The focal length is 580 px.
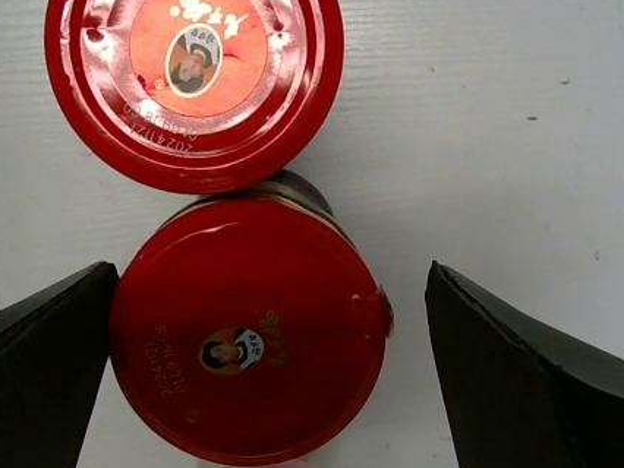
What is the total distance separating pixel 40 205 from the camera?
0.842ft

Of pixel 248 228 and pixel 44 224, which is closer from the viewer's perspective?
pixel 248 228

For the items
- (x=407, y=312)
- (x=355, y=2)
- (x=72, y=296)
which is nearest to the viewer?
(x=72, y=296)

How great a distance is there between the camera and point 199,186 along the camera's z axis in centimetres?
12.8

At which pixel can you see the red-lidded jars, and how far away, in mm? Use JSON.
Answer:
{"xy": [195, 38], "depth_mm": 121}

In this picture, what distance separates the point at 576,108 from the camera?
26.3 cm

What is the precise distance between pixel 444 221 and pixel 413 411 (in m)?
0.095

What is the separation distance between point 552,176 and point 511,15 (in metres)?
0.076

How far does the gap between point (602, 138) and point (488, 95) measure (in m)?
0.058

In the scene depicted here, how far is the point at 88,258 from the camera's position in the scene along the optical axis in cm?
26.2

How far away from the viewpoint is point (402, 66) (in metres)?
0.255

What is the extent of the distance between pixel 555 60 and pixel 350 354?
7.57 inches

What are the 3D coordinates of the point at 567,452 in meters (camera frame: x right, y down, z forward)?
(0.033, 0.028, 0.075)

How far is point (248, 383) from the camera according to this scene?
0.135 metres

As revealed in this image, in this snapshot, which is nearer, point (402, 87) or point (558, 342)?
point (558, 342)

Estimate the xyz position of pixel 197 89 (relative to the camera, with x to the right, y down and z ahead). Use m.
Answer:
(-0.025, -0.031, 0.123)

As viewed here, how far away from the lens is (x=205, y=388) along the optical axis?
5.29 inches

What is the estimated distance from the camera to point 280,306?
0.429ft
